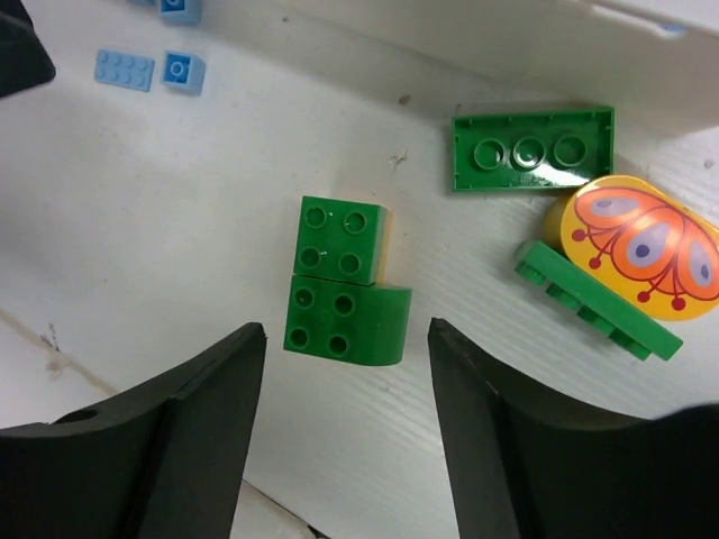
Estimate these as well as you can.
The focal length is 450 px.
Q1. Distance, the spot at pixel (517, 466) to the green plate seen at (595, 304)?
A1. about 11.6 centimeters

Q2. How far is the green plate seen at (595, 304) from where the picture was taken?
A2. about 16.2 centimeters

Q3. Estimate how far from the lens the long green brick seen at (530, 149) is.
A3. about 18.3 centimeters

Q4. Please report the distance between the lens and the spot at pixel (517, 466).
A4. about 6.6 centimeters

Q5. What's the z-distance of the spot at pixel (479, 312) from the camera?
A5. about 20.1 centimeters

Q6. Estimate the distance from the camera to the spot at pixel (17, 339).
A6. about 25.2 centimeters

